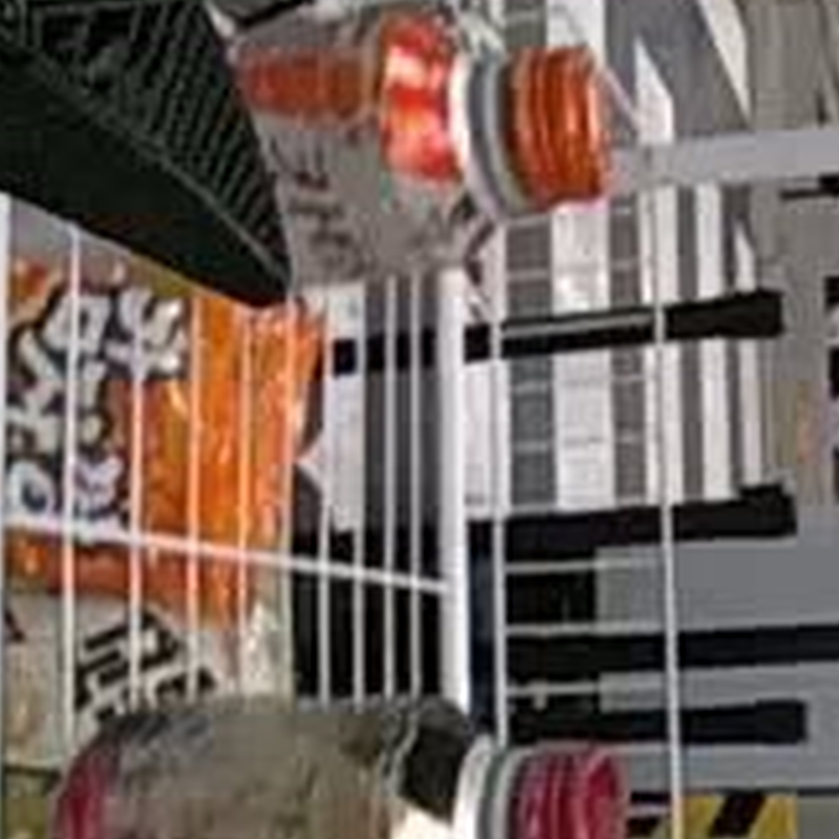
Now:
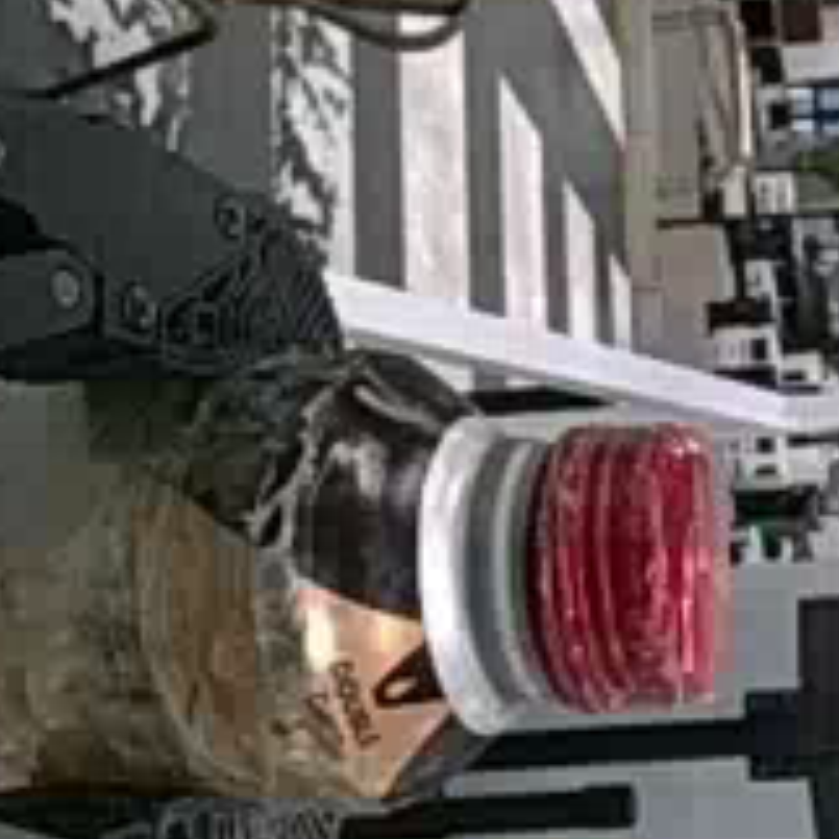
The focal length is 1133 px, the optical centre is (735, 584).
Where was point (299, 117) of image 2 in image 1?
hidden
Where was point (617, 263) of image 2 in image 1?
[742, 236]
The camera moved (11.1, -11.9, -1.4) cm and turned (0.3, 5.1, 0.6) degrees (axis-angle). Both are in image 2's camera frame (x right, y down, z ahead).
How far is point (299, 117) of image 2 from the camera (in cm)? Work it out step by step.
Match in image 1: hidden, so can't triangulate
Depth: about 265.4 cm
